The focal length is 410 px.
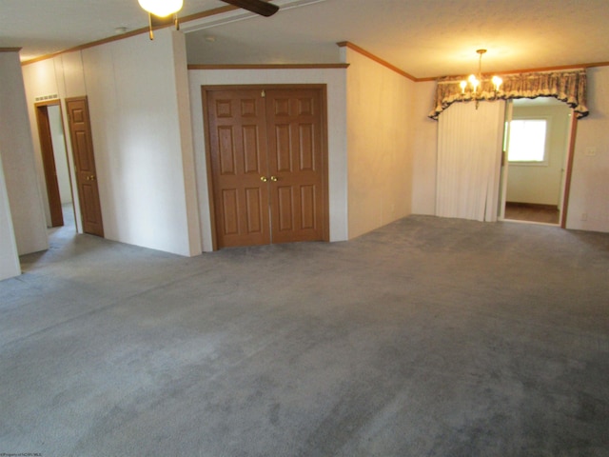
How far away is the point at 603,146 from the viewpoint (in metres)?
6.07

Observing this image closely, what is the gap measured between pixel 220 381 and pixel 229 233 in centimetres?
313

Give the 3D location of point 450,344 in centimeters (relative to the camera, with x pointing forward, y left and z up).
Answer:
(286, -101, -80)

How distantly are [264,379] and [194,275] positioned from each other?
7.06 feet

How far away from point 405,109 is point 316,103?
8.08 ft

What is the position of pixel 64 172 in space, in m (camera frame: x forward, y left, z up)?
(9.08, 5.29, 1.23)

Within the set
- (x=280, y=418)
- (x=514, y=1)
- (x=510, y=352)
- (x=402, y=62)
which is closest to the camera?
(x=280, y=418)

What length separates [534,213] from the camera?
7.85 metres

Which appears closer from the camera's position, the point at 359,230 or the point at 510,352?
the point at 510,352

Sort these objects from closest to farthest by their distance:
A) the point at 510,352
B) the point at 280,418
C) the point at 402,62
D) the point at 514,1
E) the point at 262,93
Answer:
1. the point at 280,418
2. the point at 510,352
3. the point at 514,1
4. the point at 262,93
5. the point at 402,62

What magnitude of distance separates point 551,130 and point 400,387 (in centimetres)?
781

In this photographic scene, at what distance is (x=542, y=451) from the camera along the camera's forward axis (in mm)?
1877

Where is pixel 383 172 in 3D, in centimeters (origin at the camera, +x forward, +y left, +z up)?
(659, -127, 89)

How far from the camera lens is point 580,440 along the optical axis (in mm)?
1943

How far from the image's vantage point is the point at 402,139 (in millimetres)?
7191

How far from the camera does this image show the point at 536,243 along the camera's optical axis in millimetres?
5605

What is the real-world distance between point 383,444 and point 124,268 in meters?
3.66

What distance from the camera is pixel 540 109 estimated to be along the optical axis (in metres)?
8.26

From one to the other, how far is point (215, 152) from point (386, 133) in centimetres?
283

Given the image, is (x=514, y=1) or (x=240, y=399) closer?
(x=240, y=399)

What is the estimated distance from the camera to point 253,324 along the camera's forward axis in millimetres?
3205

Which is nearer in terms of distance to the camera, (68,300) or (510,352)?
(510,352)

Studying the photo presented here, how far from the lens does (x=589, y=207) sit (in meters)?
6.30
